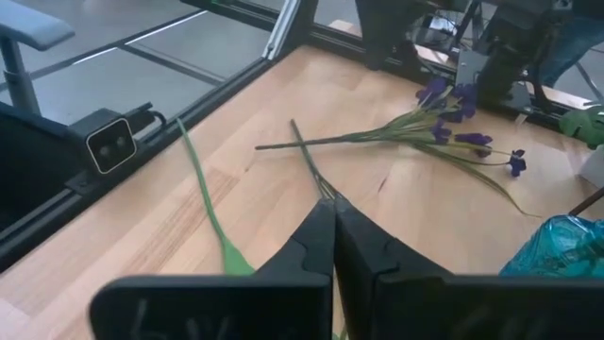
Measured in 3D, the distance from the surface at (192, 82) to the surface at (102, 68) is 0.53 meters.
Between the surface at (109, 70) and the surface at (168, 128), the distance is 1.81 meters.
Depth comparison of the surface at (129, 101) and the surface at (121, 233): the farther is the surface at (129, 101).
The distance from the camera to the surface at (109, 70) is 1.78 meters.
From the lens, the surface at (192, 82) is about 1.81 meters away.
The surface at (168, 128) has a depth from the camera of 0.34 meters.
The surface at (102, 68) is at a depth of 1.78 meters.
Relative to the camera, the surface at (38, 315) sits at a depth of 0.20 meters.
